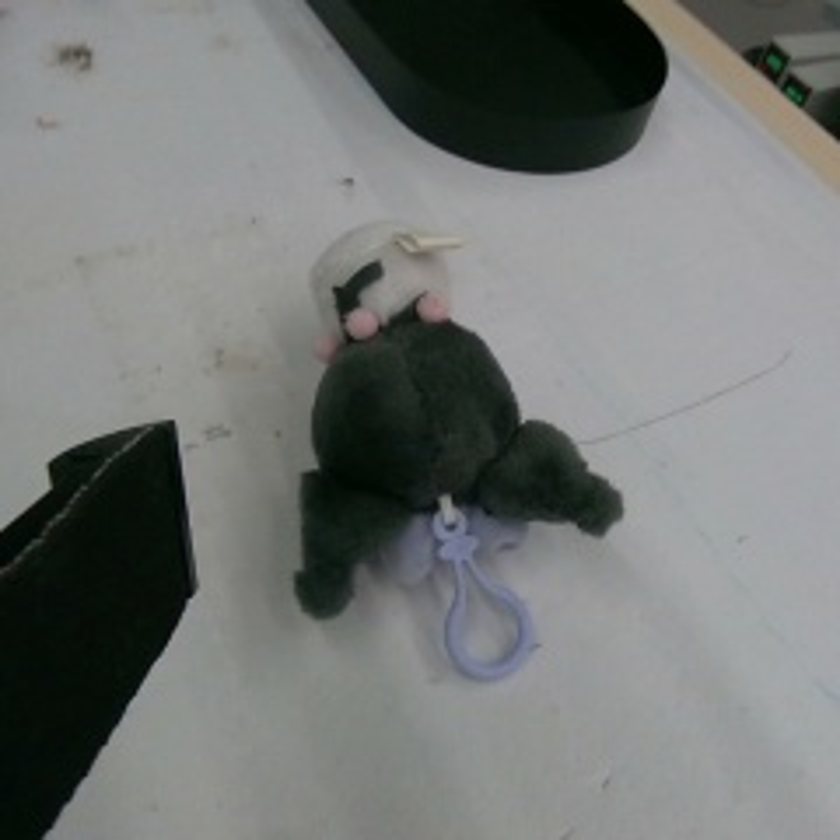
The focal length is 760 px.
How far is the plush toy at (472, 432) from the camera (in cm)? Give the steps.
Real span ≈ 7.7 cm
Edges: (311, 423), (570, 438)
Span in pixels = √((570 - 311)² + (438 - 423)²) = 259 px
Depth = focal length · real span / span in pixels = 760 · 7.7 / 259 = 22.6 cm
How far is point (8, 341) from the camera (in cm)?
26.9
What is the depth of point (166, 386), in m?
0.267
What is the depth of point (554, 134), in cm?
35.3
